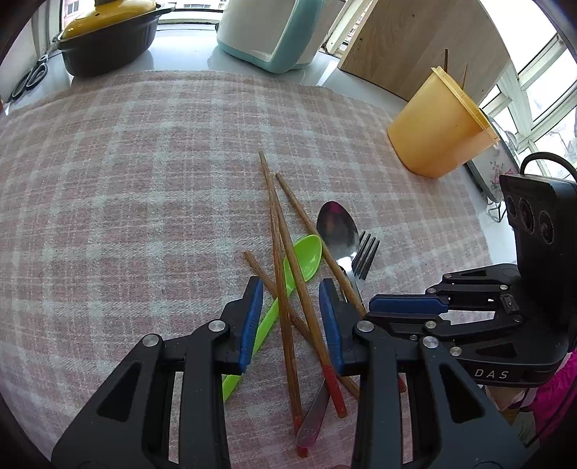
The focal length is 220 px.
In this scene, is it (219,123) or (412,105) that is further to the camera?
(412,105)

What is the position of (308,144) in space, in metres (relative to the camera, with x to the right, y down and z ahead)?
(0.020, -0.087, 0.219)

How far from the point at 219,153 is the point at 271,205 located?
0.211ft

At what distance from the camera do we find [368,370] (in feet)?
0.190

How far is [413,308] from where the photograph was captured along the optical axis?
5.26 inches

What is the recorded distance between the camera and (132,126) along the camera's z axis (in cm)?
15.1

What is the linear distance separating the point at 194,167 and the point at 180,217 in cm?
4.5

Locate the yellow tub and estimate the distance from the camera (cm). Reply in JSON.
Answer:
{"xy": [439, 133], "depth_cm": 21.5}

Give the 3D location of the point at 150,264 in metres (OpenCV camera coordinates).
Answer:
(-0.090, 0.024, 0.123)

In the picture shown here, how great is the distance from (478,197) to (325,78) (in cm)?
46.5

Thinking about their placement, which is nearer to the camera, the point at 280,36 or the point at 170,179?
the point at 170,179

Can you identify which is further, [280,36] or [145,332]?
[280,36]

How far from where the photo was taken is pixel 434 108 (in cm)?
20.7

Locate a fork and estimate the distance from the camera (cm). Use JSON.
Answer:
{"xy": [366, 252], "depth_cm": 18.5}

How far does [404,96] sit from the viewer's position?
439mm

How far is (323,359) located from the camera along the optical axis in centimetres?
13.9

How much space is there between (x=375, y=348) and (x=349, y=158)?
212mm

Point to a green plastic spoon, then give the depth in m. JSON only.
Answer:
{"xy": [307, 256], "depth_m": 0.161}

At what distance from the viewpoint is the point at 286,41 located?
0.611 feet

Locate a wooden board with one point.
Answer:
(414, 47)

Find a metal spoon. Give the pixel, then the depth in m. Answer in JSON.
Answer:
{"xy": [337, 227], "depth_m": 0.172}

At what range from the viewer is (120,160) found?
13.7 cm

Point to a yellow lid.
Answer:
(110, 14)
